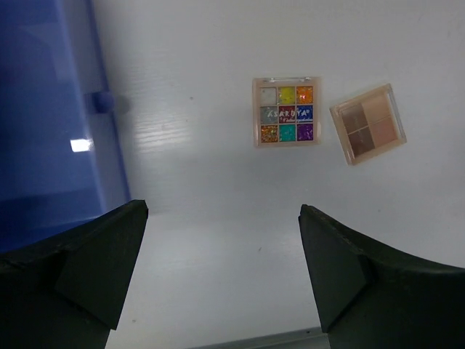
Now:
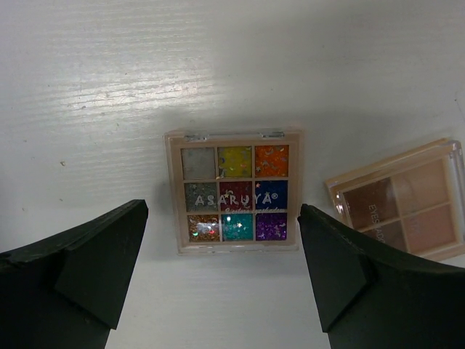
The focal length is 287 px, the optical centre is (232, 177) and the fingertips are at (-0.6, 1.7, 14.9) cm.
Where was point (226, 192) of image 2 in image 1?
[282, 112]
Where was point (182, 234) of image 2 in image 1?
[258, 137]
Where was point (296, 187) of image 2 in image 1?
[317, 108]
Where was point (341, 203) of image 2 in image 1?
[339, 118]
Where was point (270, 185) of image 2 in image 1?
[304, 107]
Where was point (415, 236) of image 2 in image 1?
[377, 136]
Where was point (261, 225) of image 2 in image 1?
[299, 131]
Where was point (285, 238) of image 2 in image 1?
[312, 139]
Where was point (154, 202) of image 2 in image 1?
[243, 118]
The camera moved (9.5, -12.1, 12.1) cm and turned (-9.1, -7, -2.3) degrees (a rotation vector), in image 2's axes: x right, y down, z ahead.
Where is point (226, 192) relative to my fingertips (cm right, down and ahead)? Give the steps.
Match in image 1: (282, 112)
Lens distortion: small
Without the rotation = (282, 112) rotated by (9.1, 7, 2.3) degrees = (327, 62)
Shift in y = 62 − 192 = -130 px
Pixels from centre = 62 − 177 = -115 px
Depth = (focal length × move down − pixels from centre × move ahead) ÷ shift = (287 × (-12.1) − (-115) × 12.1) ÷ (-130) = (-3472.7 − (-1391.5)) ÷ (-130) = -2081.2 ÷ (-130) = 16.0 cm
Right of the camera = (x − centre x) × depth ÷ focal length = (226 − 232) × 16.0 ÷ 287 = -0.3 cm
Down from the camera = (y − centre y) × depth ÷ focal length = (192 − 177) × 16.0 ÷ 287 = 0.8 cm
Offset = (right, down, depth) − fingertips = (-0.3, 0.8, 16.0) − (-0.6, 1.7, 14.9) = (0.3, -0.9, 1.1) cm
Would closing now pinch that exact spot? maybe
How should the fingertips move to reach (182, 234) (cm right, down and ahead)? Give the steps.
Match in image 1: (258, 137)
Lens distortion: small
Without the rotation = (258, 137) rotated by (9.1, 7, 2.3) degrees = (298, 90)
Shift in y = 90 − 234 = -144 px
Pixels from centre = 90 − 177 = -87 px
Depth = (focal length × move down − pixels from centre × move ahead) ÷ shift = (287 × (-12.1) − (-87) × 12.1) ÷ (-144) = (-3472.7 − (-1052.7)) ÷ (-144) = -2420 ÷ (-144) = 16.8 cm
Right of the camera = (x − centre x) × depth ÷ focal length = (182 − 232) × 16.8 ÷ 287 = -2.9 cm
Down from the camera = (y − centre y) × depth ÷ focal length = (234 − 177) × 16.8 ÷ 287 = 3.3 cm
Offset = (right, down, depth) − fingertips = (-2.9, 3.3, 16.8) − (-0.6, 1.7, 14.9) = (-2.3, 1.6, 1.9) cm
Would closing now pinch that exact spot? no
